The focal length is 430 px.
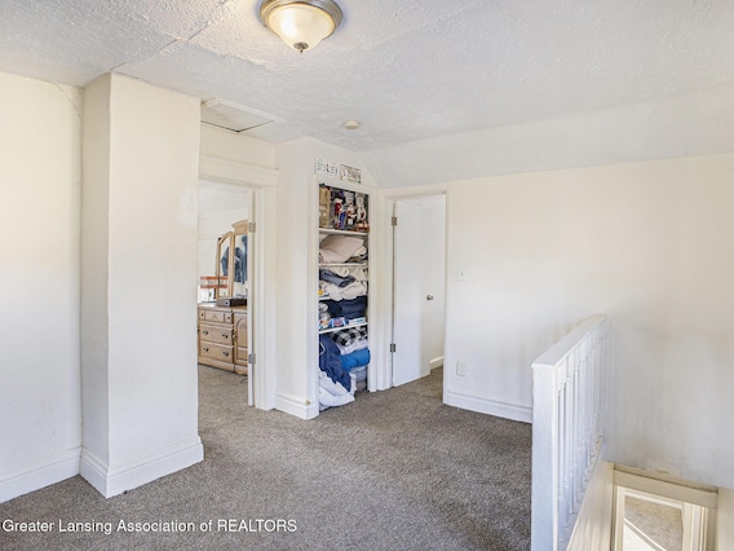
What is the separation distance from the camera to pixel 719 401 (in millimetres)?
2587

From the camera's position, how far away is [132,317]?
91.1 inches

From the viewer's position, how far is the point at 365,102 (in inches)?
99.5

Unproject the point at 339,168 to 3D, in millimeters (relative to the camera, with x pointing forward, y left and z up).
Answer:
(3526, 225, 875)

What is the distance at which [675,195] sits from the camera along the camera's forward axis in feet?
8.90

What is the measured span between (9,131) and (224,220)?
3.35 m

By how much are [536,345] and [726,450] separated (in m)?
1.24

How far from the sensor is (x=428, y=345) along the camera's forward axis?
15.0 ft

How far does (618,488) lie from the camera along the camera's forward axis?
9.91ft

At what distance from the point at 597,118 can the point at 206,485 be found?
10.3ft

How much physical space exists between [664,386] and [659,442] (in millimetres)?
372

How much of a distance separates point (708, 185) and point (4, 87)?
3.98m

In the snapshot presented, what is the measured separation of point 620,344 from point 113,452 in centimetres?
314

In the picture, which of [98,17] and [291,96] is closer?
[98,17]

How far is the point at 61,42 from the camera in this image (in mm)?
1892

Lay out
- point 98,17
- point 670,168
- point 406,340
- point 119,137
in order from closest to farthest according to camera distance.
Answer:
point 98,17, point 119,137, point 670,168, point 406,340

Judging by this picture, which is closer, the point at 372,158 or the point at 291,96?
the point at 291,96

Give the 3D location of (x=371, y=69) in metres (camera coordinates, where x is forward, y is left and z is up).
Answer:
(2.09, -0.02, 1.00)

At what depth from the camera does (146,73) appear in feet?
7.23

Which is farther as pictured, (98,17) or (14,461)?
(14,461)

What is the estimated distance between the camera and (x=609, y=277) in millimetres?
2945

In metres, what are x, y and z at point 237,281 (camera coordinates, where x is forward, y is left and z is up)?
(5.44, 1.63, -0.07)

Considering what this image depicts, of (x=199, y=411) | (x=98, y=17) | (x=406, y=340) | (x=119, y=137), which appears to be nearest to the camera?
(x=98, y=17)
